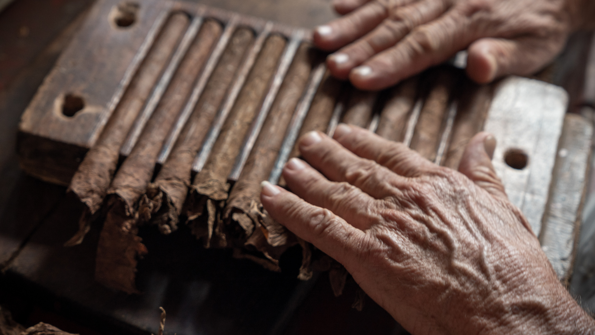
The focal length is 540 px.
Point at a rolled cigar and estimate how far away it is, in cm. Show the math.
Pixel: (140, 173)
Edges: (102, 282), (209, 20)
Size in the image = sqrt((209 - 102)^2 + (282 - 20)^2) = 283 px
Actual size: about 17.5 cm
Distance from the camera = focal length * actual size / size in the image = 540 * 17.5 / 283 = 33.4 cm
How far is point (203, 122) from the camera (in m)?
0.370
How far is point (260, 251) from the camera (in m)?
0.320
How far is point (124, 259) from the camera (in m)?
0.329
